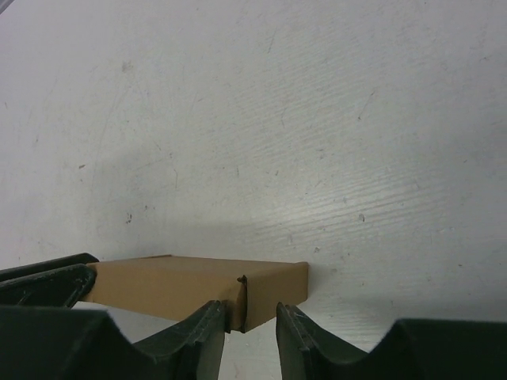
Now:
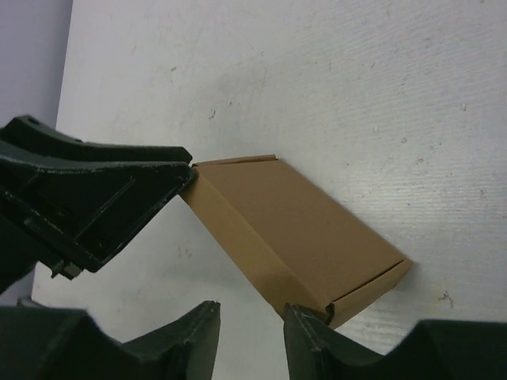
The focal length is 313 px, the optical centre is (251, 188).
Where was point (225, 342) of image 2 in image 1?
out of view
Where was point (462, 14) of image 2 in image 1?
[345, 129]
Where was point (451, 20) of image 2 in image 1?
[336, 133]
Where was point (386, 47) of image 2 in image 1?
[286, 156]
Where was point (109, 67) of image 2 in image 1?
[10, 160]
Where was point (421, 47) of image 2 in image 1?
[316, 157]
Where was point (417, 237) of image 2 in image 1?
hidden
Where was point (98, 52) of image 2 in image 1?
out of view
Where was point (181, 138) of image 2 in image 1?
[98, 243]
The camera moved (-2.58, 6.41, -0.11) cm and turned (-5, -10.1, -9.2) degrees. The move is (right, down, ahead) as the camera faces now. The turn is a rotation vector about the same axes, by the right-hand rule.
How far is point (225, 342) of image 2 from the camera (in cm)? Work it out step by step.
Same point in image 1: out of view, so can't triangulate
Depth ≈ 27.5 cm
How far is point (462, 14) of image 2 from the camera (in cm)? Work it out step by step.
Same point in image 1: (345, 129)
Lens distortion: small
Without the rotation = (345, 129) rotated by (5, 10.1, 9.2) degrees = (423, 117)
Shift in y = 117 - 14 = 103 px
Pixels from centre = 117 - 188 = -71 px
Depth = (focal length · move down - pixels from centre · move ahead) / shift = (313 · 6.41 - (-71) · (-0.11)) / 103 = (2006.33 - 7.81) / 103 = 1998.52 / 103 = 19.4 cm
